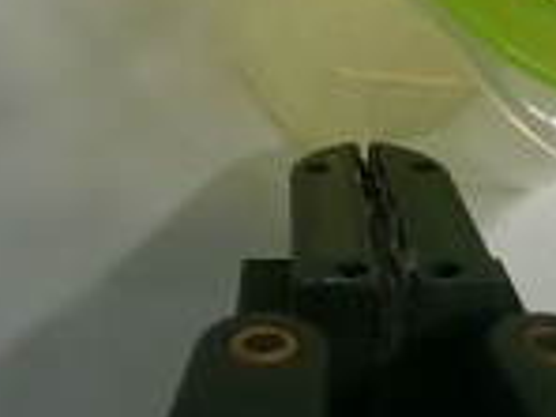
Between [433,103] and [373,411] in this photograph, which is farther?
[433,103]

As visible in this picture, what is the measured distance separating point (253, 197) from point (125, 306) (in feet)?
0.08

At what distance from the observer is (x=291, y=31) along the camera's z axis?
0.391 ft

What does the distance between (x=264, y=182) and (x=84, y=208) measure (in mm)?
25

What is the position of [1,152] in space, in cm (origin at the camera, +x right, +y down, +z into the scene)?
(-3.7, -0.8, 11.1)

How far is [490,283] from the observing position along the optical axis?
7.7 centimetres

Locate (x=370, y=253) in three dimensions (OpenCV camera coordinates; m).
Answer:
(0.009, 0.004, 0.082)

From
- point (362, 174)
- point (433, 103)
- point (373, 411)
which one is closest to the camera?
point (373, 411)

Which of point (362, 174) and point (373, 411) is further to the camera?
point (362, 174)

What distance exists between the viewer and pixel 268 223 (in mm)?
108

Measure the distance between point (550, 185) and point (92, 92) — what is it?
0.08m

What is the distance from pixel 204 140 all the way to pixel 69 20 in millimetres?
27

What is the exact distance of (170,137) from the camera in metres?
0.12

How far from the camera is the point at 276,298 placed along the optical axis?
8.5 centimetres

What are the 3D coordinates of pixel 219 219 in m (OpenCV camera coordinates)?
(-0.008, 0.002, 0.118)

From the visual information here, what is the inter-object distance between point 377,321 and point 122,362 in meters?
0.04

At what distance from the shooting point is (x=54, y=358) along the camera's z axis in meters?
0.10

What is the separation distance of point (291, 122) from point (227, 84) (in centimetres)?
1.2

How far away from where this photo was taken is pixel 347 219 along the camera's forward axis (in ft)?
0.29

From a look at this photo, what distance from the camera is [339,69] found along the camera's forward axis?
0.401 feet

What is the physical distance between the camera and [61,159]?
113 millimetres

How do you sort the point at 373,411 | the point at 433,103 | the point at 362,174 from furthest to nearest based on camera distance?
the point at 433,103
the point at 362,174
the point at 373,411
